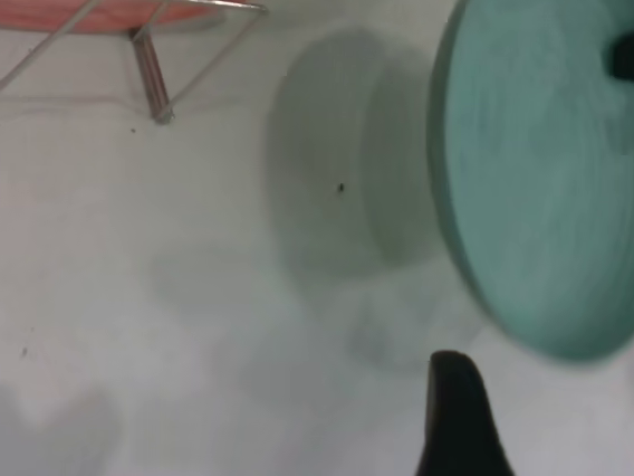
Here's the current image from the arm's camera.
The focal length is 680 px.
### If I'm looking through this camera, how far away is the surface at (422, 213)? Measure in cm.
The depth is 41.5 cm.

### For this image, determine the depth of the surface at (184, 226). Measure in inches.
Close to 12.2 in.

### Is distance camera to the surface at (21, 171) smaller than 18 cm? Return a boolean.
False

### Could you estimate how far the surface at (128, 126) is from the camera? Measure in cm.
Estimated at 30.2 cm.

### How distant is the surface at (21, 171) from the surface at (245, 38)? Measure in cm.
The distance is about 13.9 cm.

